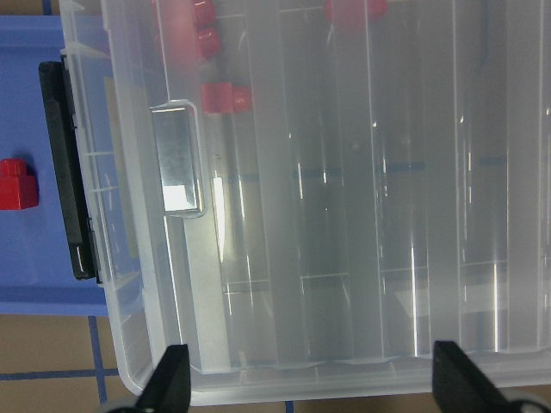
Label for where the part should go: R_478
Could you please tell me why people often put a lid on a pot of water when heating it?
A lid keeps the heat in, so the water boils sooner.

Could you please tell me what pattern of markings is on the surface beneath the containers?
Dark blue grid lines

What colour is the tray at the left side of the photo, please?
The tray at the left is blue.

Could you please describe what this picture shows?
A clear plastic container lies over a work surface with several small toy-like pieces in view, next to a tray with a dark handle, and the dark tips of a gripper show at the bottom edge.

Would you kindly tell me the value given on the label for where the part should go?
R_478

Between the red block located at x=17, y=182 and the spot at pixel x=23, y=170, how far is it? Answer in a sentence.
The real-world distance between the spot at pixel x=23, y=170 and the red block located at x=17, y=182 is approximately 2.0 cm.

